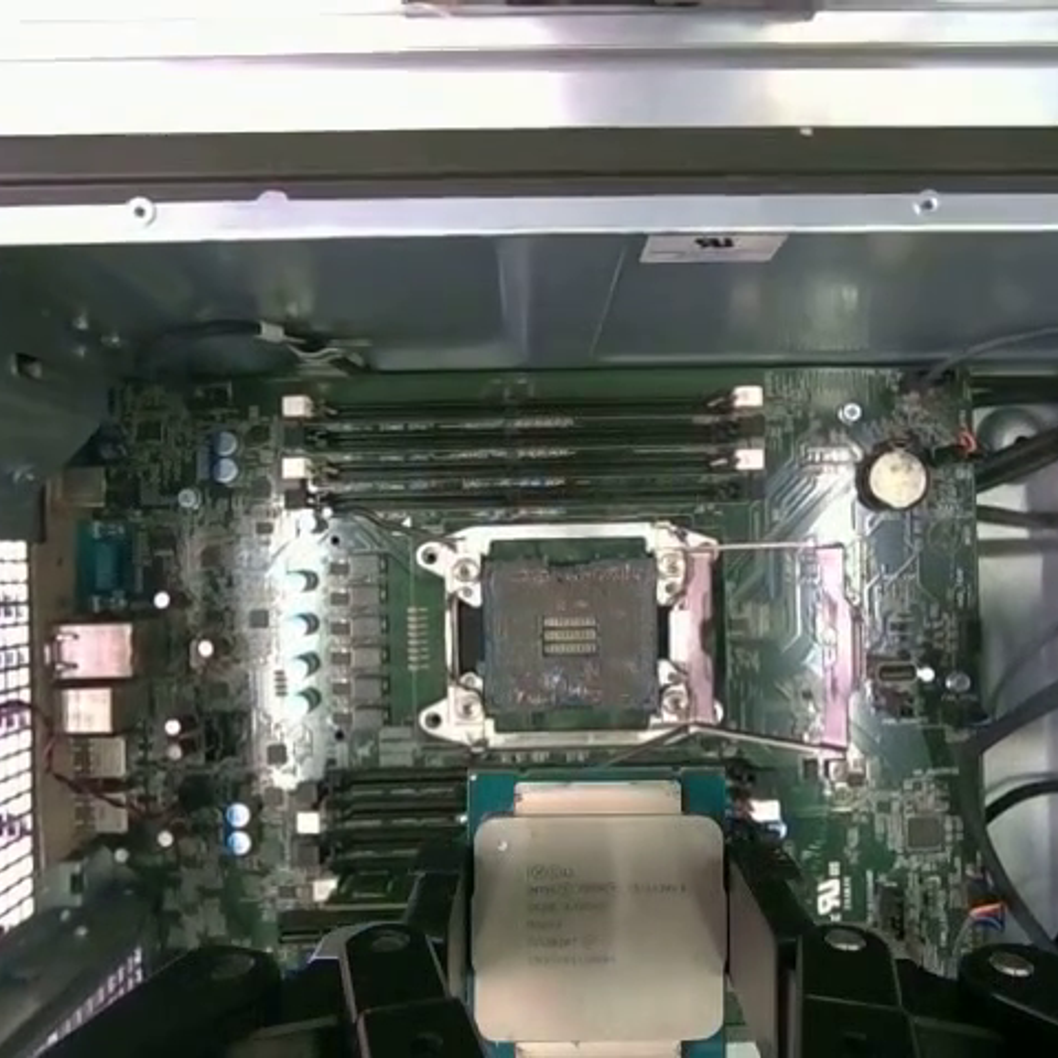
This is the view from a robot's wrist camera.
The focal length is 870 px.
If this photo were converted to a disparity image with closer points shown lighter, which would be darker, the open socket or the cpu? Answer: the open socket
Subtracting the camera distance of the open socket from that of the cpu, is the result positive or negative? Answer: negative
